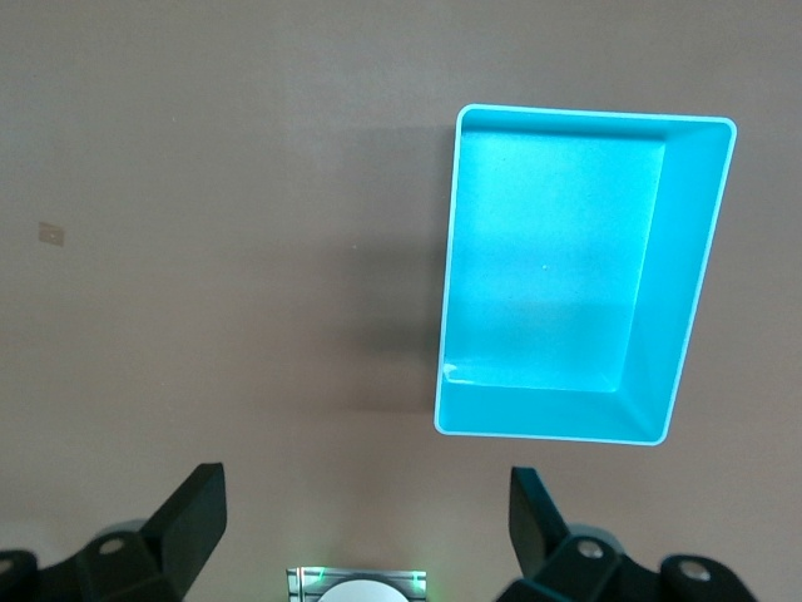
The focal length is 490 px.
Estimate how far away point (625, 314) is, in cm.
56.1
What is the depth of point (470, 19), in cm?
48.3
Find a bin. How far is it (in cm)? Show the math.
Pixel: (684, 289)
Edges: (446, 266), (700, 284)
Size in pixels = √((700 − 446)² + (284 − 266)²) = 255 px
Actual size ≈ 25.2 cm
Distance from the camera = focal length × actual size ÷ size in pixels = 490 × 25.2 ÷ 255 = 48.4 cm
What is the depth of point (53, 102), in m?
0.516
